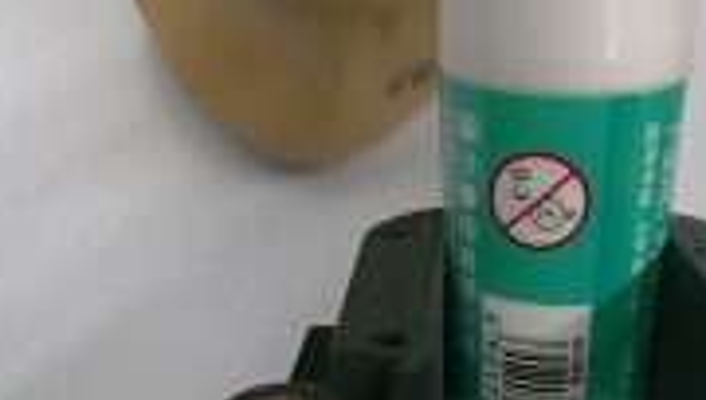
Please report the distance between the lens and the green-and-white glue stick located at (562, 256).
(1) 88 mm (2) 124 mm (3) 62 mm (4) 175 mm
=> 1
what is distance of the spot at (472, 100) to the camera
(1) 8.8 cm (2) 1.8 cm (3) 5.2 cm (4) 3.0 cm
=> 1
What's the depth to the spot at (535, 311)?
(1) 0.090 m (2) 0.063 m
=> 1
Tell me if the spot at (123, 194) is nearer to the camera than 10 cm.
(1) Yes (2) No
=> 2
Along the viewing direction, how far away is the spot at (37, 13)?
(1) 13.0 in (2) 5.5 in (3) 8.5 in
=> 3
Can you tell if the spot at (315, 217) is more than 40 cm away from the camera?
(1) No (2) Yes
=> 1
